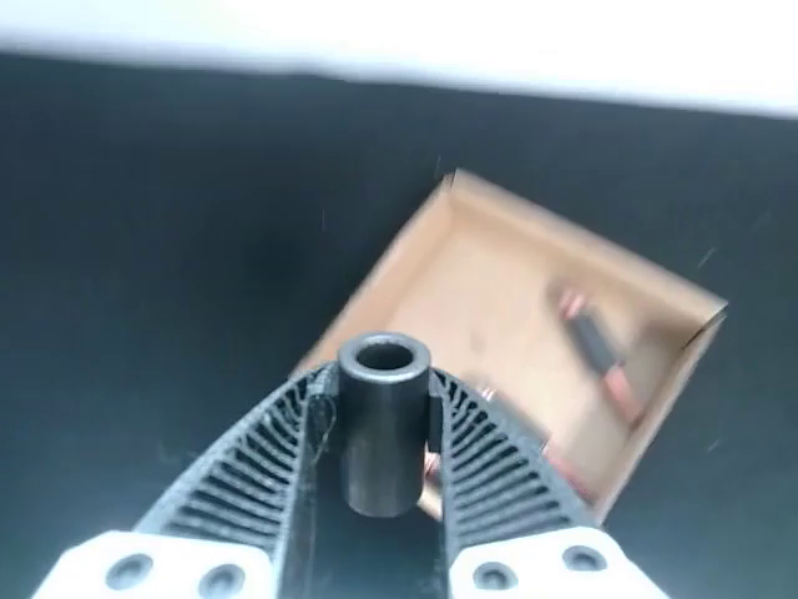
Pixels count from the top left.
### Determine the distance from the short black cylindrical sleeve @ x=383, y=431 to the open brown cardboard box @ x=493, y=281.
It comes to 25.0cm.

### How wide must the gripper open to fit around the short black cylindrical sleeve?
Something like 1.8cm.

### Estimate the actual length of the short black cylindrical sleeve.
Somewhere around 4.3cm.

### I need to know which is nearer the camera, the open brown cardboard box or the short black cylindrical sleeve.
The short black cylindrical sleeve.

